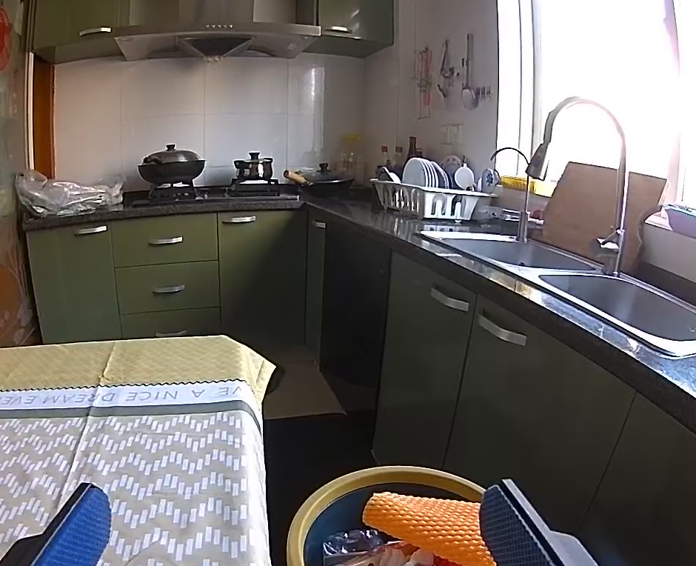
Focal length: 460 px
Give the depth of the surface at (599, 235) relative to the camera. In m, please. ~1.10 m.
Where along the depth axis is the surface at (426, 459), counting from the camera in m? ~1.07 m.
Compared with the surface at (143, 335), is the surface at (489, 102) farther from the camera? No.
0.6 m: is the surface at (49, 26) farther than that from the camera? Yes.
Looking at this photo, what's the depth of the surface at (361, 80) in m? ~2.52 m.
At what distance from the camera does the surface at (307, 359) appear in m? ~2.20 m.
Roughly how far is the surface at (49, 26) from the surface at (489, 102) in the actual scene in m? ~1.98 m.
